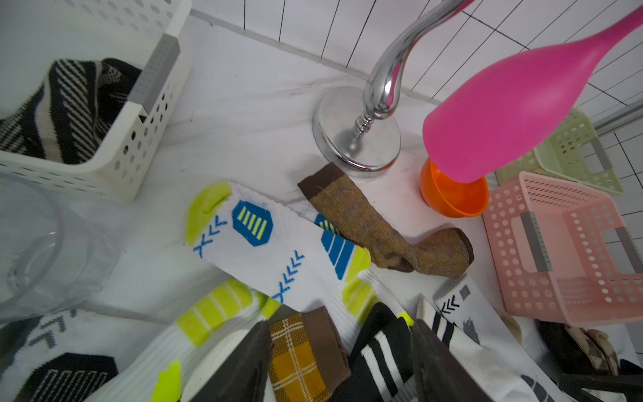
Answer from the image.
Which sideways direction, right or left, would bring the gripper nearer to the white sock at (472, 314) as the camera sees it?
right
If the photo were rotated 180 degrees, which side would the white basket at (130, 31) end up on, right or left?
right
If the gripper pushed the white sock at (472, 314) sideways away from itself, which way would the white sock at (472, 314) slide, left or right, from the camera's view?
right
